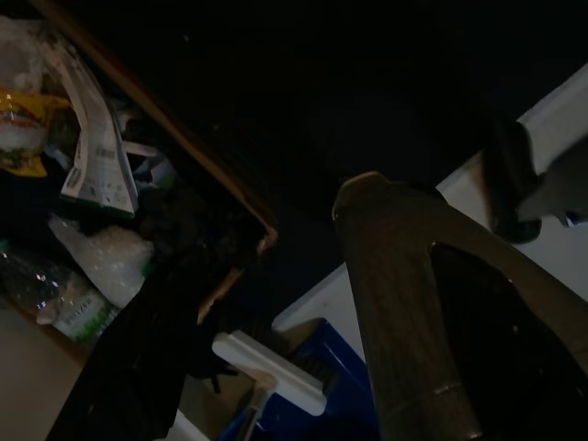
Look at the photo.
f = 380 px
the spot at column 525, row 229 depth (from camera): 55.6 centimetres
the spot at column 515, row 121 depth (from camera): 58.8 centimetres
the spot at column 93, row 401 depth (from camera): 6.4 centimetres
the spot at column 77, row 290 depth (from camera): 40.8 centimetres
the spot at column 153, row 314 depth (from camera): 7.9 centimetres
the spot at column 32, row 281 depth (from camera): 40.7 centimetres
